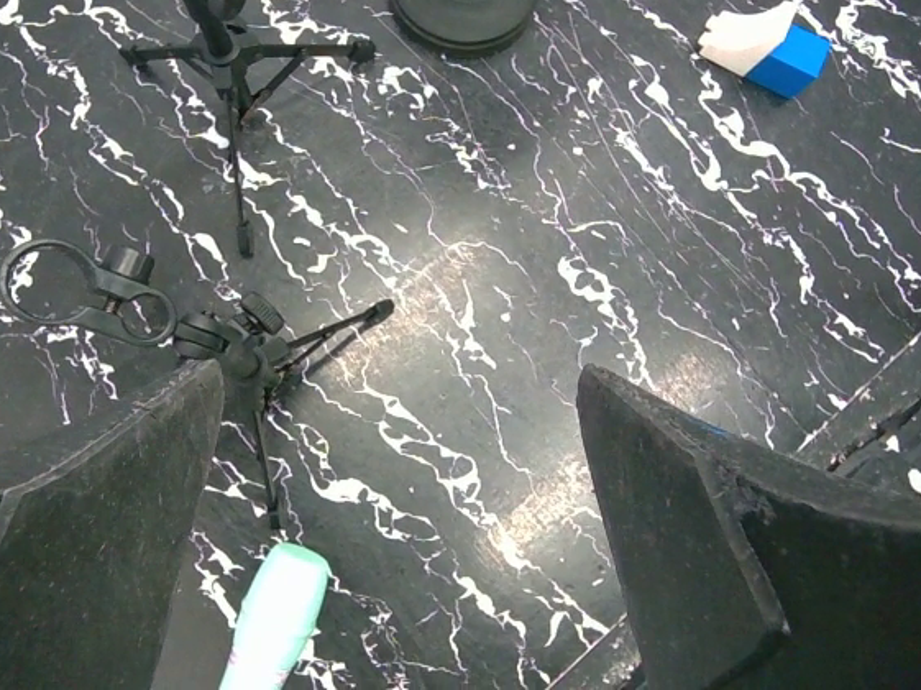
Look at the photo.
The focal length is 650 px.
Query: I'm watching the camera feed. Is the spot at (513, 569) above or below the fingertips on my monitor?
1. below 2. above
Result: 1
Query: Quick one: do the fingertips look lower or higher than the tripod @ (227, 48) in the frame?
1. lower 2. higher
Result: 1
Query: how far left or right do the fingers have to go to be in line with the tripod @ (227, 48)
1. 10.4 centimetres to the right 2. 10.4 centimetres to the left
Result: 2
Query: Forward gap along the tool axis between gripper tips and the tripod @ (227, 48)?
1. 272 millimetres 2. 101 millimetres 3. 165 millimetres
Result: 1
